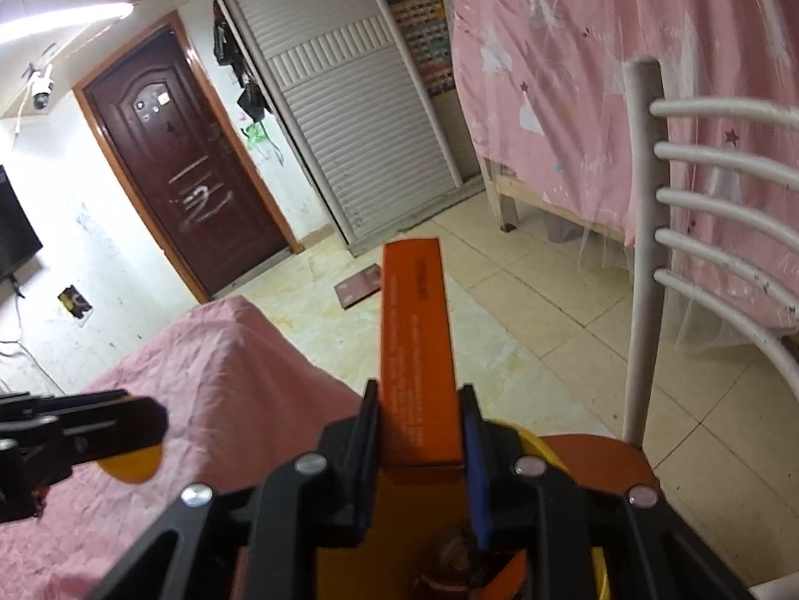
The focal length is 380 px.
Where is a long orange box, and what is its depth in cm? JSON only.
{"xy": [420, 435], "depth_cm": 9.8}
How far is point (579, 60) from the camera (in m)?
0.858
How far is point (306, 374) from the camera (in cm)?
35.3
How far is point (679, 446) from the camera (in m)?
0.705
